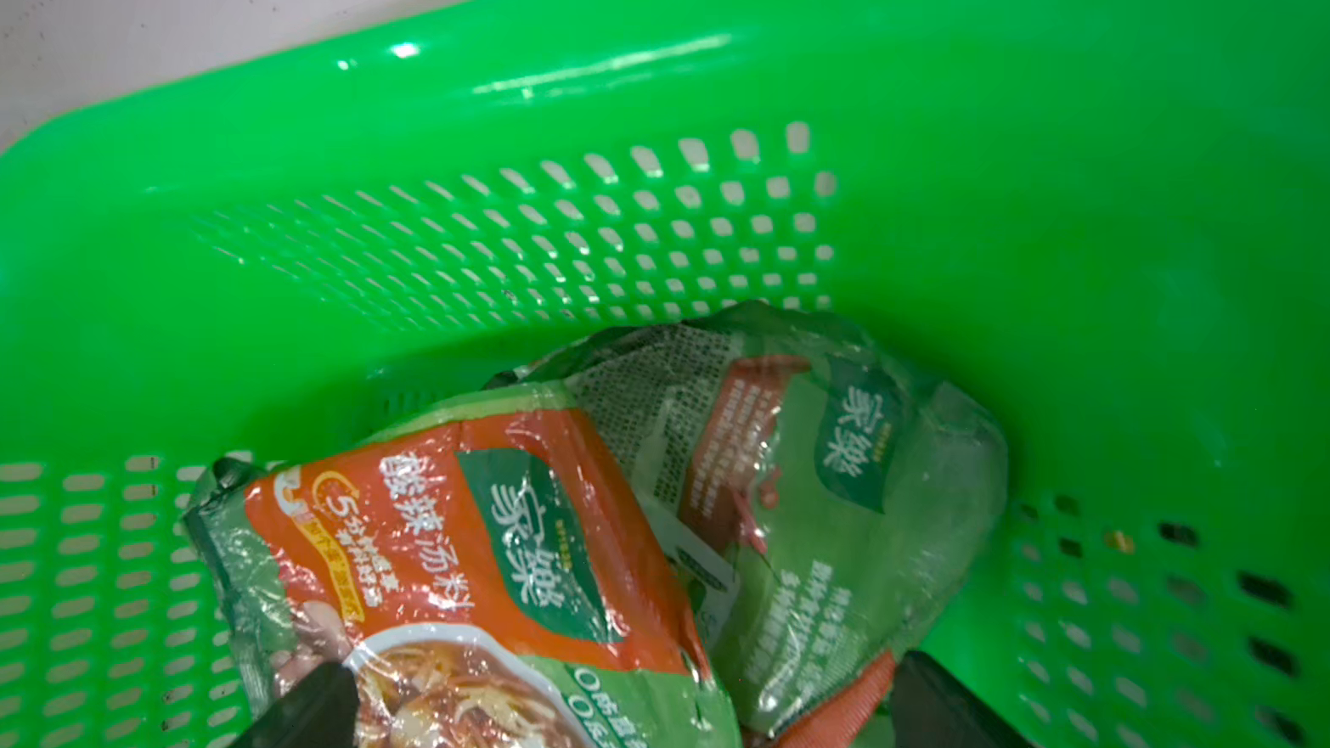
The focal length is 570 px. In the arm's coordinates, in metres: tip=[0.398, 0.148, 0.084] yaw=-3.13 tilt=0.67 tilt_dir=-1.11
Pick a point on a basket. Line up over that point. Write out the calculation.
Basket: pixel (689, 93)
Spot straight below the gripper: (663, 631)
Gap right in the picture ≈ 0.018 m
Gap up in the picture ≈ 0.080 m
Picture right, in the arm's axes = (cos(yaw), sin(yaw)) = (cos(-3.13), sin(-3.13)) = (-1.000, -0.012)
Picture up, in the arm's axes = (-sin(yaw), cos(yaw)) = (0.012, -1.000)
Move = gap right × picture right + gap up × picture up = 0.018 × (-1.000, -0.012) + 0.080 × (0.012, -1.000) = (-0.017, -0.080) m
Goal = tip + move = (0.398, 0.148) + (-0.017, -0.080) = (0.381, 0.068) m
Length of the move = √((-0.017)² + (-0.080)²) = 0.082 m
Lined up already (within 0.02 m)? 0.082 ≥ 0.02, so no
